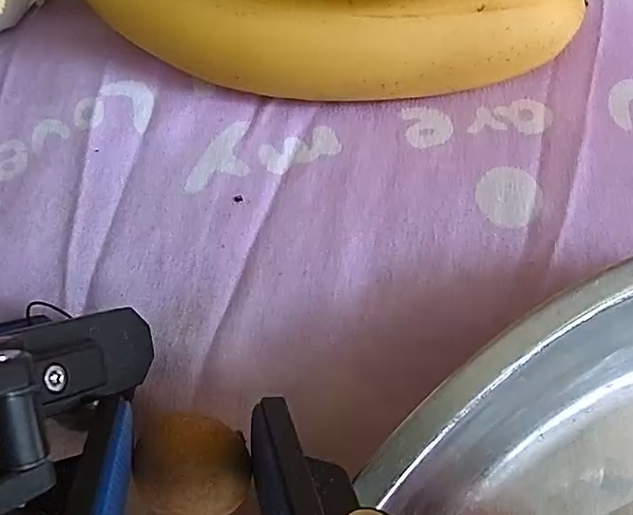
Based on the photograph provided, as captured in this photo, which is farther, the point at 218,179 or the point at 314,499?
the point at 218,179

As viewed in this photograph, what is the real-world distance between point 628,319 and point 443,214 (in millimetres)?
59

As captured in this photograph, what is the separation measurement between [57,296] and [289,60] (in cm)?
9.5

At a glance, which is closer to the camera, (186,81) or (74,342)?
(74,342)

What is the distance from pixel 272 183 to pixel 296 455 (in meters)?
0.09

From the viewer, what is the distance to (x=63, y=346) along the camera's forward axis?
10.7 cm

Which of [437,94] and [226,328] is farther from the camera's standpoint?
[437,94]

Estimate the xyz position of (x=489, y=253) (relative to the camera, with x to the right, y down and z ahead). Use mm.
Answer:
(48, -1, 154)

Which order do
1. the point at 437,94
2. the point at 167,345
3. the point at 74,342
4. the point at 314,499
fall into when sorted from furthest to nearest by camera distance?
the point at 437,94 → the point at 167,345 → the point at 74,342 → the point at 314,499

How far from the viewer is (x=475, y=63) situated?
163 mm

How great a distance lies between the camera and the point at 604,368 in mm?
135

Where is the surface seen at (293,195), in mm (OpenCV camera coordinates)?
(-6, -17, 164)

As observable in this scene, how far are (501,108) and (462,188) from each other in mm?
32

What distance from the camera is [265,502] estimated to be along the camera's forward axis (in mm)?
97

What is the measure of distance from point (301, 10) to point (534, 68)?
7.7 centimetres

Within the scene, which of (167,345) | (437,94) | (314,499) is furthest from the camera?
(437,94)

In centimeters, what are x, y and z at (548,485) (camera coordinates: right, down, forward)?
(6.4, 5.9, 13.9)

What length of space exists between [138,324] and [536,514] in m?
0.12

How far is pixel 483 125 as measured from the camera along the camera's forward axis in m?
0.17

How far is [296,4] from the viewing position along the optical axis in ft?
0.50

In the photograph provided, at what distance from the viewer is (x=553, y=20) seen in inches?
6.38

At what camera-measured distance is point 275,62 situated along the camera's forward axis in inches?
6.24

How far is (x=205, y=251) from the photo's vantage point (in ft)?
0.52
